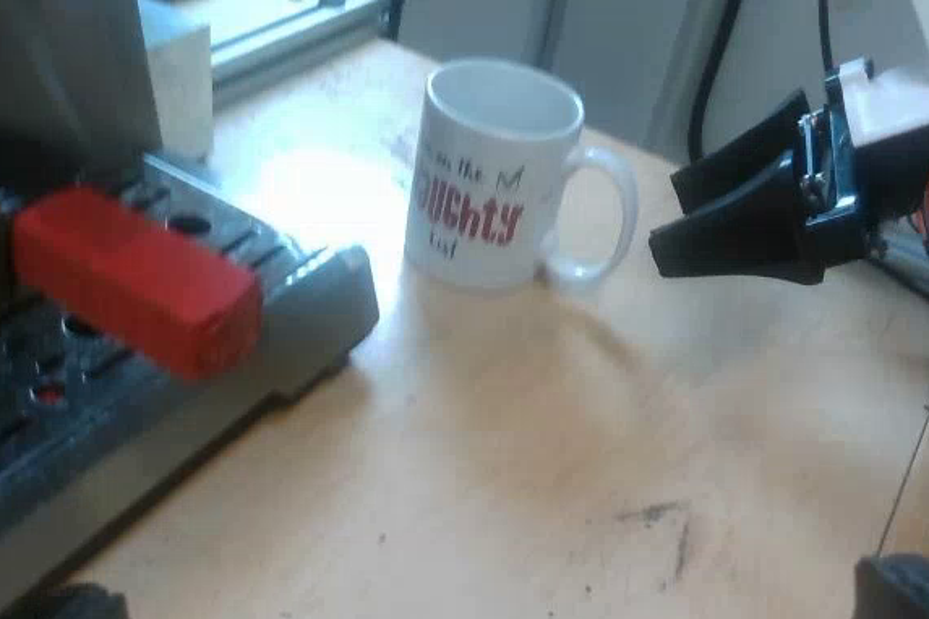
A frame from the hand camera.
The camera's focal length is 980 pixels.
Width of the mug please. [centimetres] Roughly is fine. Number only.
11
